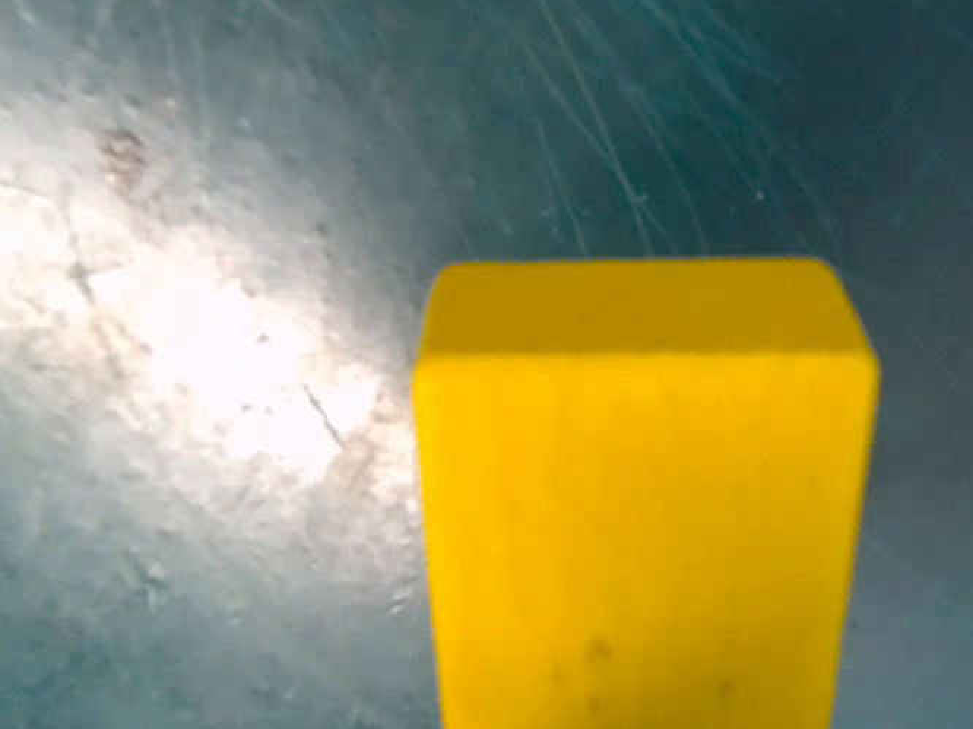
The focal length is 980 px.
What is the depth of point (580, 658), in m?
0.067
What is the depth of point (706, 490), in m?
0.061
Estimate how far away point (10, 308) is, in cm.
10.8
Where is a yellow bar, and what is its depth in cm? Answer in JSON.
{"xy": [647, 406], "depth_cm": 5.9}
